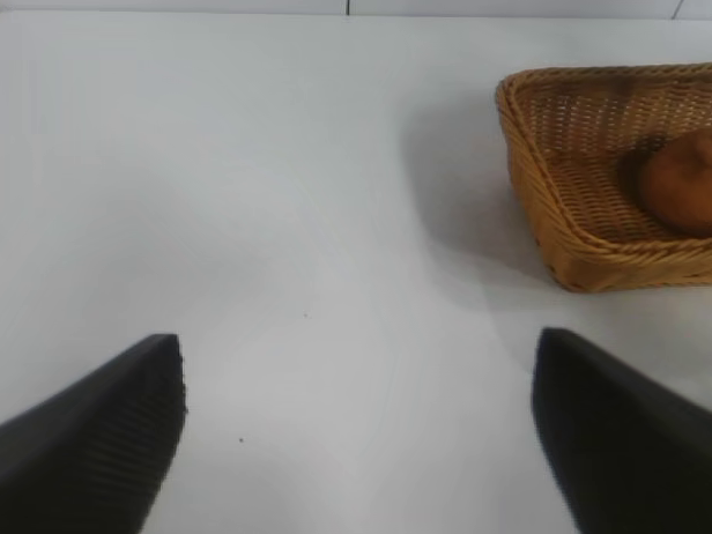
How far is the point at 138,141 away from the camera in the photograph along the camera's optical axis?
0.53m

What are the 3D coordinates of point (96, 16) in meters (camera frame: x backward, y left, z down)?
(-0.649, 0.282, -0.272)

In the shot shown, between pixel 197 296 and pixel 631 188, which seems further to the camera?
pixel 631 188

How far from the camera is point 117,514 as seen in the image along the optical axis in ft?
0.32

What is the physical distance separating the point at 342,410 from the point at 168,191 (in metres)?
0.24

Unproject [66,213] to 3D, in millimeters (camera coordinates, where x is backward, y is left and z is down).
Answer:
(-480, 230, -43)

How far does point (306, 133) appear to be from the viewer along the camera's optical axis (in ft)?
1.81

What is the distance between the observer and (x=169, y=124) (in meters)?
0.55

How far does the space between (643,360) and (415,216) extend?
0.20m

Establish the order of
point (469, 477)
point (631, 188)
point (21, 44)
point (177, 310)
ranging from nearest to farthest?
point (469, 477)
point (177, 310)
point (631, 188)
point (21, 44)

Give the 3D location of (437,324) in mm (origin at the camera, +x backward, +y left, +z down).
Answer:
(-431, -59, 41)

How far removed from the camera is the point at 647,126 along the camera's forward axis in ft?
1.69

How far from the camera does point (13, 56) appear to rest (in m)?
0.60

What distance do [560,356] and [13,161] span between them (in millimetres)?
529

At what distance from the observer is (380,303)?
439mm

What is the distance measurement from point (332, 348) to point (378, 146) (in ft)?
0.70

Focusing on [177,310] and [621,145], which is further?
[621,145]

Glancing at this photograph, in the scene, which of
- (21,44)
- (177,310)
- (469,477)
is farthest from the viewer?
(21,44)

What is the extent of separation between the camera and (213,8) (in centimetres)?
66.9

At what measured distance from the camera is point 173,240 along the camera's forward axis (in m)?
0.47

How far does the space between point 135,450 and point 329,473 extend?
0.906 feet

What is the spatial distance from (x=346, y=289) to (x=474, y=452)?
146 millimetres
